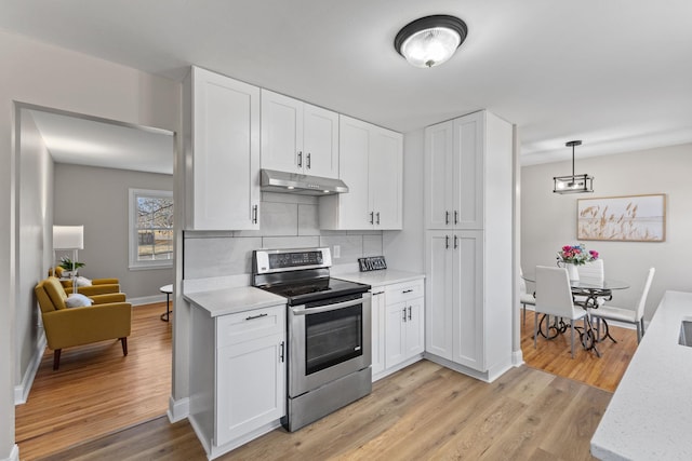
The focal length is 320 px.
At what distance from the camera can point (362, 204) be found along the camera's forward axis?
3098 millimetres

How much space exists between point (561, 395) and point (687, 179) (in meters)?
3.30

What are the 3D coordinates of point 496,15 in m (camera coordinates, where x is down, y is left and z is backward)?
(-1.04, -0.73, -1.54)

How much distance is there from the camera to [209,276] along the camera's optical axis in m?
2.42

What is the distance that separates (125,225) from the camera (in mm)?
5762

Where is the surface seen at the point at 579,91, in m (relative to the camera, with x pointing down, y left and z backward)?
(-1.05, -1.75, -2.39)

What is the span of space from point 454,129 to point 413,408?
245 cm

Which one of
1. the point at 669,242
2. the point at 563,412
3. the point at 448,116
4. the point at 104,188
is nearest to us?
the point at 563,412

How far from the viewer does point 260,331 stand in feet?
6.72

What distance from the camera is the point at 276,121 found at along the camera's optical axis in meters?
2.46

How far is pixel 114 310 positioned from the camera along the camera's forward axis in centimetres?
341

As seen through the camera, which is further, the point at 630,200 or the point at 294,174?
the point at 630,200

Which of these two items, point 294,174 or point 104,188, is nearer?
point 294,174

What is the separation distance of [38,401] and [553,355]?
4816 millimetres

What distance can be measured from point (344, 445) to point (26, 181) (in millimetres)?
3526

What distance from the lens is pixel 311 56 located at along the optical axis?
1.95m

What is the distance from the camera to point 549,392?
2680 mm

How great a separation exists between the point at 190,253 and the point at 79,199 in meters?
4.56

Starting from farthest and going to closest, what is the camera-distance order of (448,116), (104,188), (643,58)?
(104,188)
(448,116)
(643,58)

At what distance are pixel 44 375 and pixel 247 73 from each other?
3431 millimetres

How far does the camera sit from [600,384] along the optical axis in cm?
280

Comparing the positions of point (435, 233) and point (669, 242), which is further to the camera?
point (669, 242)

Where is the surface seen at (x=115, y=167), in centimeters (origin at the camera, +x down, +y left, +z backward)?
(-110, 405, -559)
